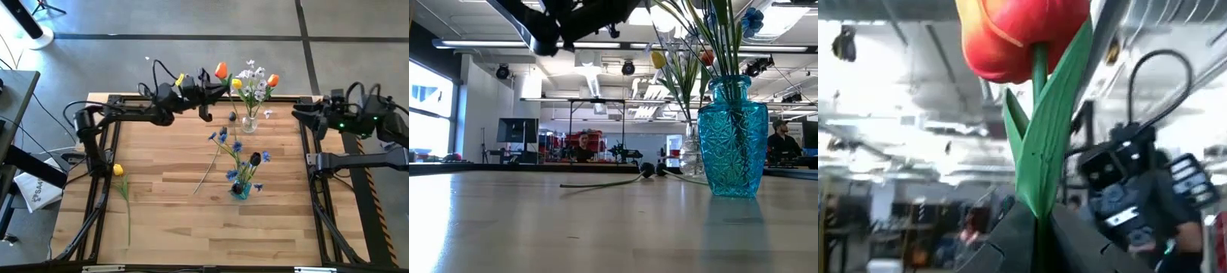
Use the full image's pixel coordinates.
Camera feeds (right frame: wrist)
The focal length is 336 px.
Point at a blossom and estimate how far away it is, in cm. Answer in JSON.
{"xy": [1017, 18], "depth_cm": 9.8}
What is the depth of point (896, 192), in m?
5.452
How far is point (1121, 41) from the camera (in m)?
2.506
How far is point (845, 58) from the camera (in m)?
3.558
